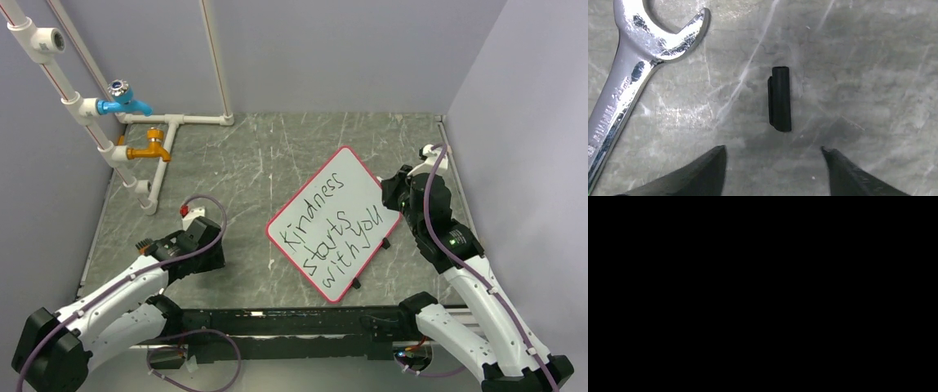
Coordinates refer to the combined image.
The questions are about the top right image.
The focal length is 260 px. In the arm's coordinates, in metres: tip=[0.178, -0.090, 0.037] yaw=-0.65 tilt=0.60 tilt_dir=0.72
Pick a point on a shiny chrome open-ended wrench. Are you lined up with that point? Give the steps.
Shiny chrome open-ended wrench: pixel (626, 92)
Spot straight below the gripper: (772, 134)
Gap right in the image ~ -0.089 m
Gap up in the image ~ 0.033 m
Image right, in the arm's axes = (cos(yaw), sin(yaw)) = (cos(-0.65), sin(-0.65)) = (0.796, -0.605)
Image up, in the arm's axes = (-sin(yaw), cos(yaw)) = (0.605, 0.796)
Move = gap right * image right + gap up * image up = -0.089 * (0.796, -0.605) + 0.033 * (0.605, 0.796) = (-0.051, 0.080) m
Goal = tip + move = (0.178, -0.090) + (-0.051, 0.080) = (0.127, -0.010) m
Distance to move = sqrt((-0.051)**2 + 0.080**2) = 0.095 m
Lined up (within 0.02 m)? 0.095 >= 0.02, so no
